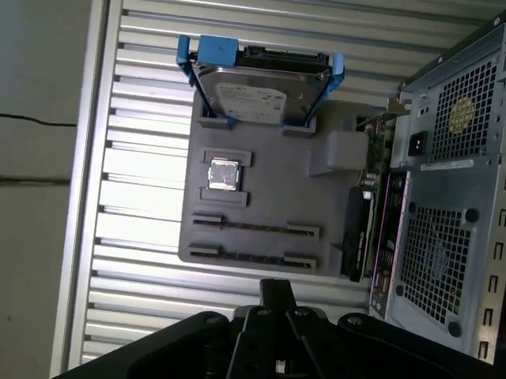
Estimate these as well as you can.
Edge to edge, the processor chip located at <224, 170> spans 34 millimetres.
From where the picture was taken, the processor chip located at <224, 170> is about 354 millimetres away.
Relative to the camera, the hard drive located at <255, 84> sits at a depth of 241 millimetres.
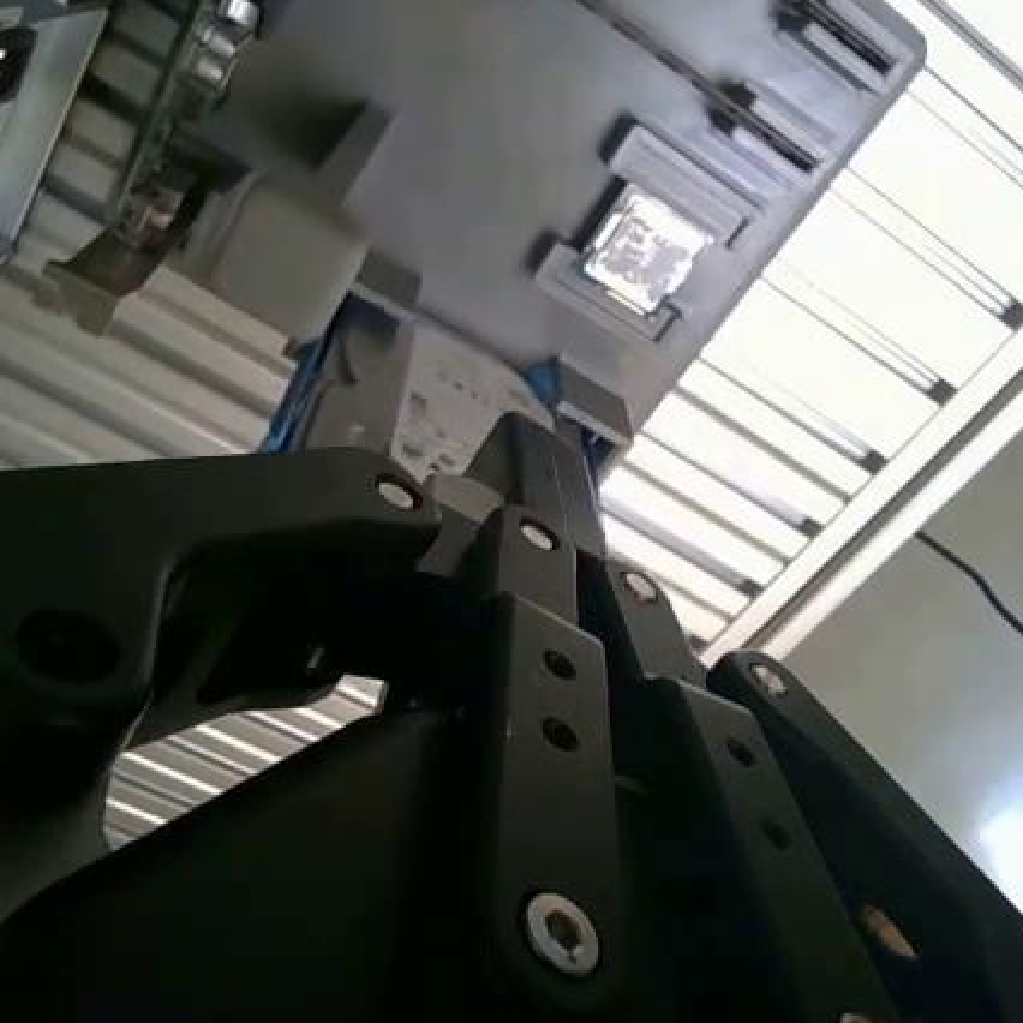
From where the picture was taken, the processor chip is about 336 millimetres away.
